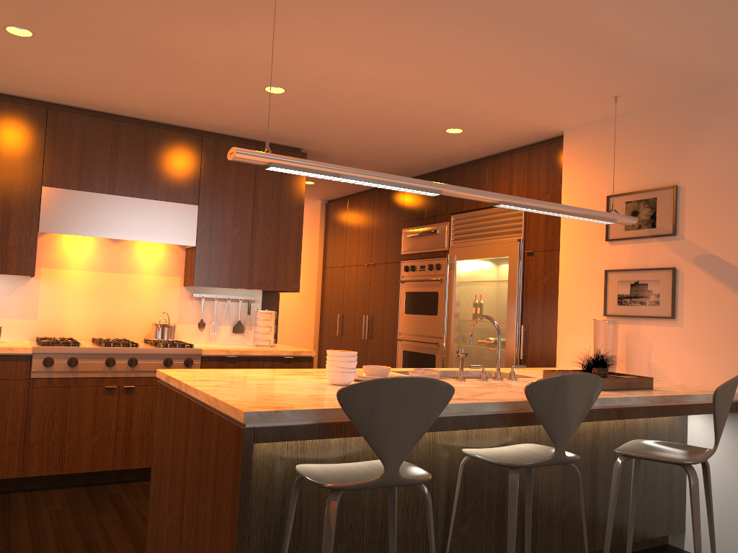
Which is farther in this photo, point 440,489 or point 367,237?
point 367,237

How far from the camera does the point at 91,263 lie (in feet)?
15.8

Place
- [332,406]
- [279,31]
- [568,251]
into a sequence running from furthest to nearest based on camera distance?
[568,251]
[279,31]
[332,406]

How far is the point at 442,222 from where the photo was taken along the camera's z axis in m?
5.79

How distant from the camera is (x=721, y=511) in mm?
3395

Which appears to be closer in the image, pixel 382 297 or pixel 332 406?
pixel 332 406

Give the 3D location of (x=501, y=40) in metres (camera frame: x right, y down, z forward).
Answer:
(0.64, -1.15, 3.11)

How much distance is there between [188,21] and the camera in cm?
306

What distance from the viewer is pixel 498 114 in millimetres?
4243

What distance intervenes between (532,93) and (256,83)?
1.66 meters

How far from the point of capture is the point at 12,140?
14.1 ft

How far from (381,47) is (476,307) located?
263 centimetres

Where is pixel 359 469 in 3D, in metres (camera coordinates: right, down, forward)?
(-0.03, 0.70, 2.33)

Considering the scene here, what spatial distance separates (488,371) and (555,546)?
1.16 metres

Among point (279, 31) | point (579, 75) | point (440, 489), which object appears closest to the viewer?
point (440, 489)

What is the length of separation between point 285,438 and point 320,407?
17 cm

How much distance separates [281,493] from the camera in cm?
237

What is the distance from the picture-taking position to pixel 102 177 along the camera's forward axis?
459 centimetres

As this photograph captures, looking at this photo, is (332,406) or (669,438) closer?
(332,406)

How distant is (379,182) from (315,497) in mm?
1385

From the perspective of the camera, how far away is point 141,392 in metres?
4.36

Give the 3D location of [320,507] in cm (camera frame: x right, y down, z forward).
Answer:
(-19, 88, 245)

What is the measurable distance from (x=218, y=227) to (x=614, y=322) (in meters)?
2.97
